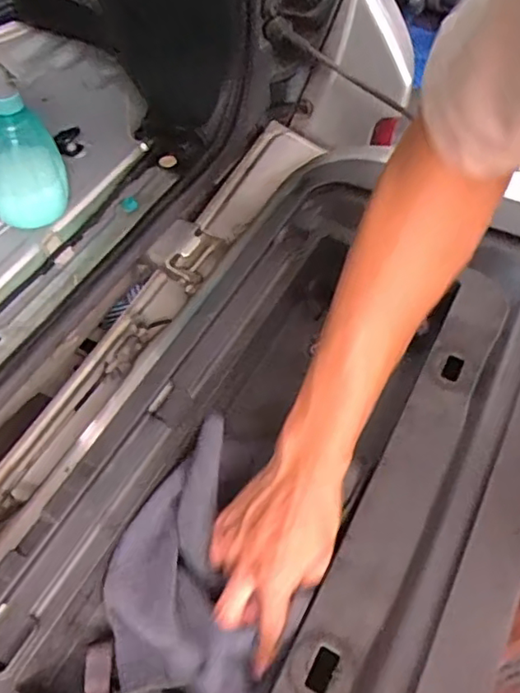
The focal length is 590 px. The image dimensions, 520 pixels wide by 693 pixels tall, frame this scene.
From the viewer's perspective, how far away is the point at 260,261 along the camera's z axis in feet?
2.002

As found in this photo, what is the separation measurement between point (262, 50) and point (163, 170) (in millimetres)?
189

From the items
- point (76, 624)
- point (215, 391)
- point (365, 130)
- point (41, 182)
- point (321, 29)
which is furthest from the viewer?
point (365, 130)

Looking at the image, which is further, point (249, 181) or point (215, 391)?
point (249, 181)

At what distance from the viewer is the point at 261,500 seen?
1.391 ft

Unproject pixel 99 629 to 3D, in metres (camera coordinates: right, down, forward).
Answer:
(-0.125, 0.222, 0.452)

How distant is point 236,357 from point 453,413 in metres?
0.198

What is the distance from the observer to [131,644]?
0.427 metres

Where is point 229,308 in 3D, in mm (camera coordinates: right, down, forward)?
(-30, -37, 573)

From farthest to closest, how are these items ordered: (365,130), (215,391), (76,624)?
(365,130), (215,391), (76,624)

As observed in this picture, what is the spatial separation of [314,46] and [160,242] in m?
0.321

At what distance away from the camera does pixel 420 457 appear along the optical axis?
0.486 metres

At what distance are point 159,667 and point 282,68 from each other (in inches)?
26.24

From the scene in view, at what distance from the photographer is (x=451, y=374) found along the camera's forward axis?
545mm

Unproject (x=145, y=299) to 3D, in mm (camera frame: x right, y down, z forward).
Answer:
(-130, -53, 662)

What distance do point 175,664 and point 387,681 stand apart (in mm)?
147

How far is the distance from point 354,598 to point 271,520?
83 mm

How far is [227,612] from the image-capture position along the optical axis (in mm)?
412

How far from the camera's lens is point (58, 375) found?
0.649m

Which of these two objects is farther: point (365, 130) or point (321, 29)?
point (365, 130)

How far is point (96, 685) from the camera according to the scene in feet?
1.372

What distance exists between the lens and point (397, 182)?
38.2cm

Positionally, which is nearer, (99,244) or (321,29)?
(99,244)
